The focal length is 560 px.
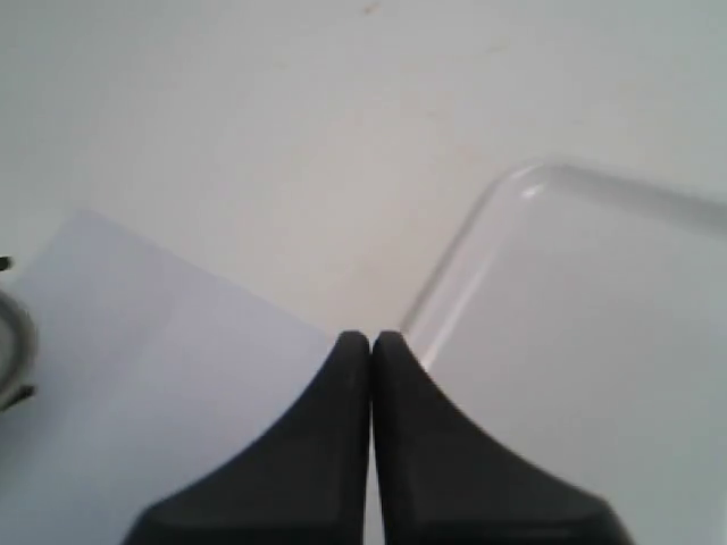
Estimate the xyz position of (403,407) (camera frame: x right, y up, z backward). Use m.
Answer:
(0.006, -0.024, -0.084)

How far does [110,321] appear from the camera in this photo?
14.44 inches

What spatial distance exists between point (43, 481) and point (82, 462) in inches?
0.98

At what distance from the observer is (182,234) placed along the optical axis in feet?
1.274

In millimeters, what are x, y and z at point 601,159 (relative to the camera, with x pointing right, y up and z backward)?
(133, 50, -315)

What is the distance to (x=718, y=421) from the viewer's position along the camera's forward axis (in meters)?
0.239

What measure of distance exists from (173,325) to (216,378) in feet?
0.170

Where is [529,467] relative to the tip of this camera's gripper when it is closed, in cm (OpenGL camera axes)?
(1.8, 0.8, 5.3)

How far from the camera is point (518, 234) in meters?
0.309

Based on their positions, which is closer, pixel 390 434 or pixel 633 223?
pixel 390 434

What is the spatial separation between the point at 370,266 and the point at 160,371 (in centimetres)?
14.0

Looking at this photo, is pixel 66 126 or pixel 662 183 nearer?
pixel 662 183

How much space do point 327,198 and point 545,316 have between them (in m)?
0.158

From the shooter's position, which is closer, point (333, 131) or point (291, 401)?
point (291, 401)

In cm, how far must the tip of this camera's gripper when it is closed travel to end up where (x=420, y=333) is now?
18.0

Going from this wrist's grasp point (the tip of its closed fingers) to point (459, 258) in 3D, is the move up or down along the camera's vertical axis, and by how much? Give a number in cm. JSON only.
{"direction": "up", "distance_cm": 2.8}

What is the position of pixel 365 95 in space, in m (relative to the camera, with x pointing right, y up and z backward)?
(0.002, 0.111, -0.406)

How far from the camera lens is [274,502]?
0.187 ft

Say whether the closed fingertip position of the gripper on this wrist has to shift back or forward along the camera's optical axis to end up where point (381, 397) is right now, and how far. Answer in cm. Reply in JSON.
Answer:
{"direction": "back", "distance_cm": 2.8}

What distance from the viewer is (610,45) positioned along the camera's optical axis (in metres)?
0.358

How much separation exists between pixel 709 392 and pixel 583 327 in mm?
57

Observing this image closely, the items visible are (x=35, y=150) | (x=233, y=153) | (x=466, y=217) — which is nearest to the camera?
(x=466, y=217)

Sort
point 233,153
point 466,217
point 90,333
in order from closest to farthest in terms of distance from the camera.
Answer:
1. point 466,217
2. point 90,333
3. point 233,153

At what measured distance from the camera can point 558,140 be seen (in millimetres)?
332

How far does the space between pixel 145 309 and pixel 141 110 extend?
0.199 metres

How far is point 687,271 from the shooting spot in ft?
0.894

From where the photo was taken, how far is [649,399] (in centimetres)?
25.1
